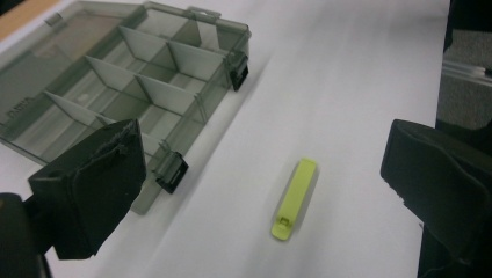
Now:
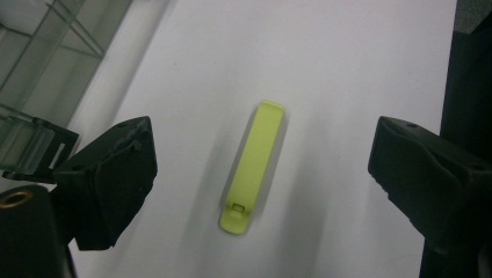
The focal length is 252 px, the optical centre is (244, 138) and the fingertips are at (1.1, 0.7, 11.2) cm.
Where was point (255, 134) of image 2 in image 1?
[297, 176]
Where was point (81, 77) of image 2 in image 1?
[193, 134]
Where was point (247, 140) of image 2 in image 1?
[292, 181]
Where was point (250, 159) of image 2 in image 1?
[293, 190]
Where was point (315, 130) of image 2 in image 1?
[337, 179]
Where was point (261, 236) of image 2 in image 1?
[298, 244]
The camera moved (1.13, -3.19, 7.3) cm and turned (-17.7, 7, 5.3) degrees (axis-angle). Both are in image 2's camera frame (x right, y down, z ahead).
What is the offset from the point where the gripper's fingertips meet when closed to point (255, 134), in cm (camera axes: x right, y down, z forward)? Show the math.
Same point in image 1: (297, 176)
Lens distortion: small
Corrected for the turn = (297, 176) rotated by (17.7, -7, -5.3) degrees = (265, 94)
Parallax in y = 94 - 134 = -40 px
Pixels from centre = 94 - 138 = -44 px
Depth = (focal length * move down - pixels from centre * move ahead) / parallax = (252 * (-3.19) - (-44) * 7.3) / (-40) = (-803.88 - (-321.2)) / (-40) = -482.68 / (-40) = 12.1 cm
Right of the camera = (x - centre x) * depth / focal length = (255 - 244) * 12.1 / 252 = 0.5 cm
Down from the camera = (y - centre y) * depth / focal length = (134 - 138) * 12.1 / 252 = -0.2 cm
Offset = (right, down, depth) - fingertips = (0.5, -0.2, 12.1) - (1.1, 0.7, 11.2) = (-0.6, -0.9, 0.9) cm
Between the fingers? maybe
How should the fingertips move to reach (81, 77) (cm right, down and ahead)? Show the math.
Same point in image 1: (193, 134)
Lens distortion: small
Corrected for the turn = (193, 134) rotated by (17.7, -7, -5.3) degrees = (152, 58)
Parallax in x = 152 - 81 = 71 px
Pixels from centre = 152 - 244 = -92 px
Depth = (focal length * move right - pixels from centre * move ahead) / parallax = (252 * 1.13 - (-92) * 7.3) / 71 = (284.76 - (-671.6)) / 71 = 956.36 / 71 = 13.5 cm
Right of the camera = (x - centre x) * depth / focal length = (81 - 244) * 13.5 / 252 = -8.7 cm
Down from the camera = (y - centre y) * depth / focal length = (77 - 138) * 13.5 / 252 = -3.3 cm
Offset = (right, down, depth) - fingertips = (-8.7, -3.3, 13.5) - (1.1, 0.7, 11.2) = (-9.8, -4.0, 2.3) cm
Between the fingers? no
